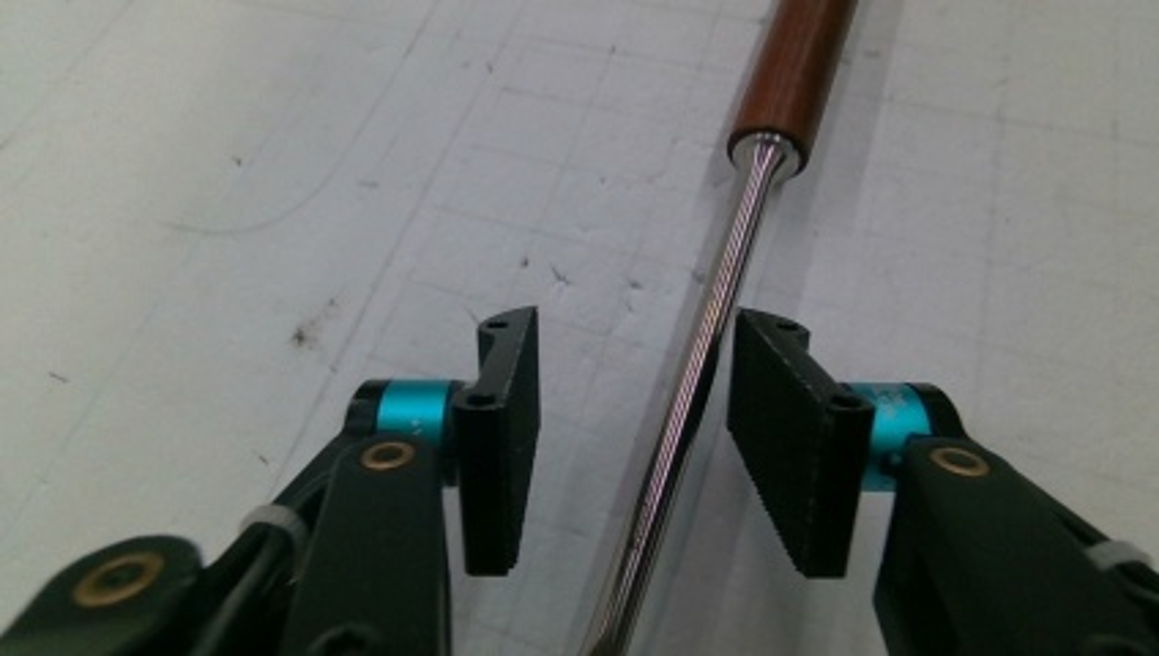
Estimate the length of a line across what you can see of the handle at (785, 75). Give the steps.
Actual size: about 1.7 cm
Opposite edges: (754, 66), (830, 89)
Apparent size = sqrt((830 - 754)^2 + (89 - 66)^2) = 79 px
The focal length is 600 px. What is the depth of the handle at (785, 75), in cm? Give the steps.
Depth = focal length * actual size / apparent size = 600 * 1.7 / 79 = 12.9 cm
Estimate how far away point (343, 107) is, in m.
0.159
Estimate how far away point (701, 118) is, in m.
0.147
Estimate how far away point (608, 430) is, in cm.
11.8
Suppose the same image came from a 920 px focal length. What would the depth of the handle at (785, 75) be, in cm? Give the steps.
Depth = focal length * actual size / apparent size = 920 * 1.7 / 79 = 19.8 cm
